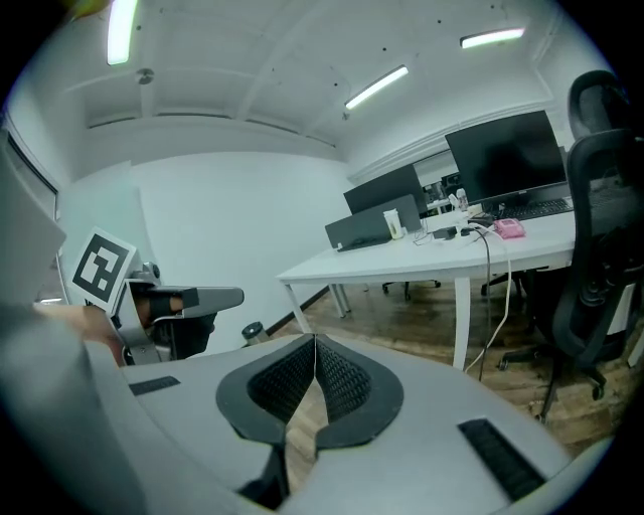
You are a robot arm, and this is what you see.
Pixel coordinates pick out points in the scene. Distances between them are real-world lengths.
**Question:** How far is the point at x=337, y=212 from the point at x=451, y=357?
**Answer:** 2.81 meters.

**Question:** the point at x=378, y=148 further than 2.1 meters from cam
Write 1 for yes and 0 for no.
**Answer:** 1

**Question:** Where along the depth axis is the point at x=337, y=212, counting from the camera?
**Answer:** 2.98 meters.

